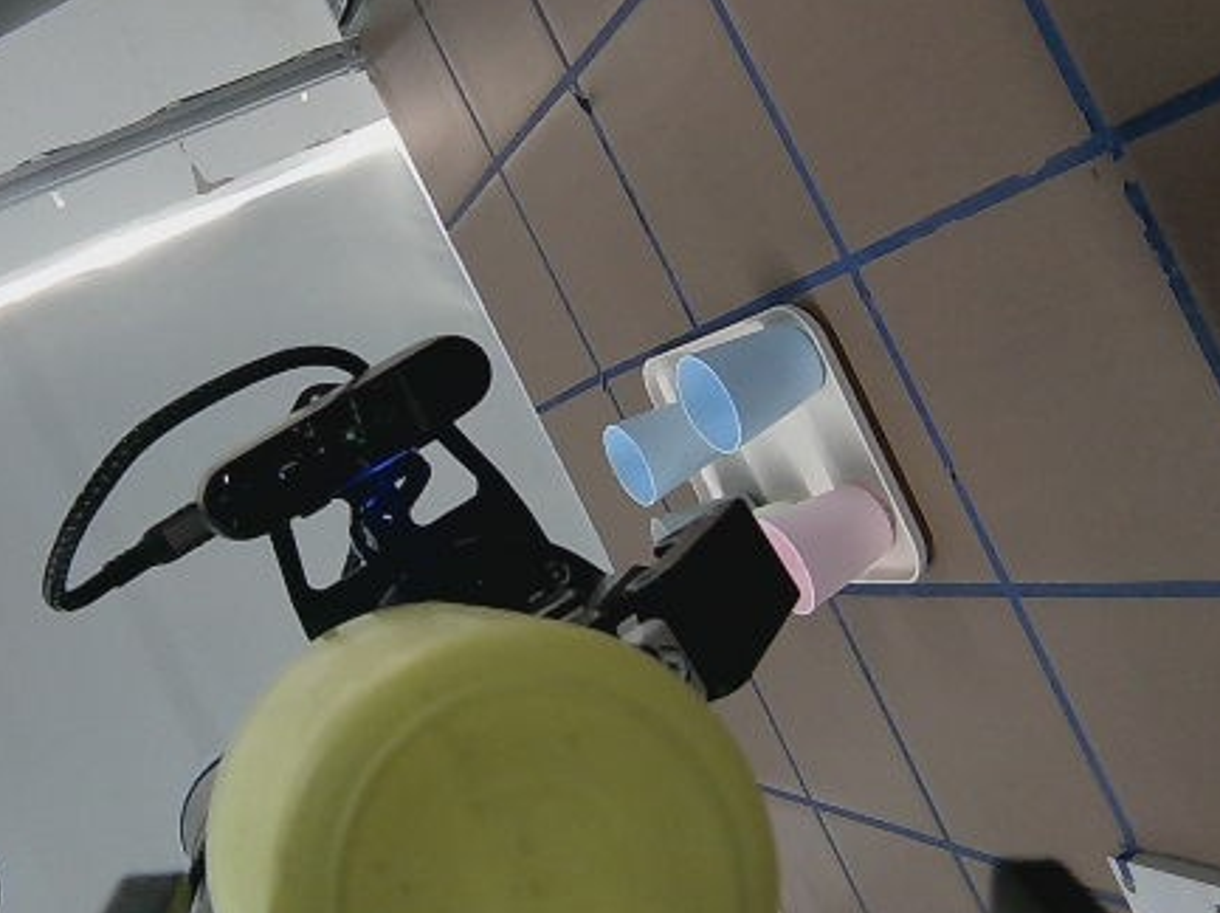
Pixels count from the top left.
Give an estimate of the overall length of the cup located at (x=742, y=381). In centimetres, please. 10.5
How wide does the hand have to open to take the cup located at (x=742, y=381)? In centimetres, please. 6.5
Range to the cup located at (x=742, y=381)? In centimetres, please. 90.6
